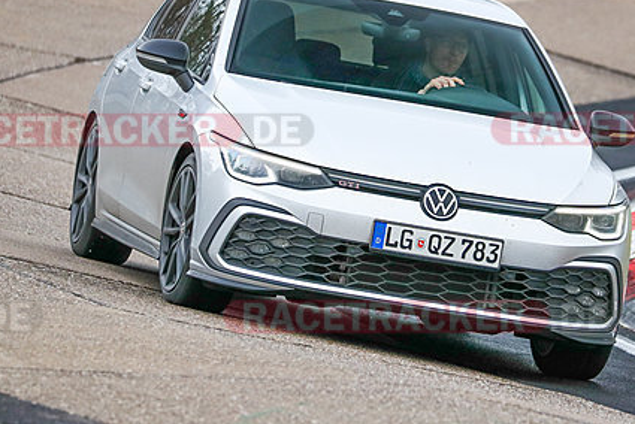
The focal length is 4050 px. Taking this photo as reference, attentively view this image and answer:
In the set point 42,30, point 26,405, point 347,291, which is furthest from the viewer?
point 42,30

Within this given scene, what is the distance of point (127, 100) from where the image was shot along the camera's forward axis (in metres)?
18.6

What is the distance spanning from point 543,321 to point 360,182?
100 centimetres

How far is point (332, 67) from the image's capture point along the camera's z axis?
56.9ft

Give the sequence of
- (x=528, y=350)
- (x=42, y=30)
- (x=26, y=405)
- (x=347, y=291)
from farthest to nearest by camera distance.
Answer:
1. (x=42, y=30)
2. (x=528, y=350)
3. (x=347, y=291)
4. (x=26, y=405)

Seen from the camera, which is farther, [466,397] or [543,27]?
[543,27]

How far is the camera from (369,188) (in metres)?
15.5

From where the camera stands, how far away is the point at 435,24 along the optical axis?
18.1 m

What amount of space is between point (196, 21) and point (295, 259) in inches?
124

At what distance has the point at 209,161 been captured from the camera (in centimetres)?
1586

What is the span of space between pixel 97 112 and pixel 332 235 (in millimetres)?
4202

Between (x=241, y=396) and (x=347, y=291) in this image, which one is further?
(x=347, y=291)

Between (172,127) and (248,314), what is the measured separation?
2.78 ft

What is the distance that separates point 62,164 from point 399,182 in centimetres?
986

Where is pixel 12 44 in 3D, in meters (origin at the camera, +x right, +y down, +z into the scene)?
(-2.28, -1.26, 30.44)

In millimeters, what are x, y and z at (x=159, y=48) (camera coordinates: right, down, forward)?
(-679, -701, 17389)

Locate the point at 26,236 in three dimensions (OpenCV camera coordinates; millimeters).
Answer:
(-1438, 122, 20058)

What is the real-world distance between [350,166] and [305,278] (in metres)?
0.46

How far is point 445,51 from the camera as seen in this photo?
1780cm

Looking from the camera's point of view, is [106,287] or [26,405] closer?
[26,405]

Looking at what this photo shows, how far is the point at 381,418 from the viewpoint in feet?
41.3

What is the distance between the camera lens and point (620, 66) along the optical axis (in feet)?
107

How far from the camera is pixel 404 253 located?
15.4m
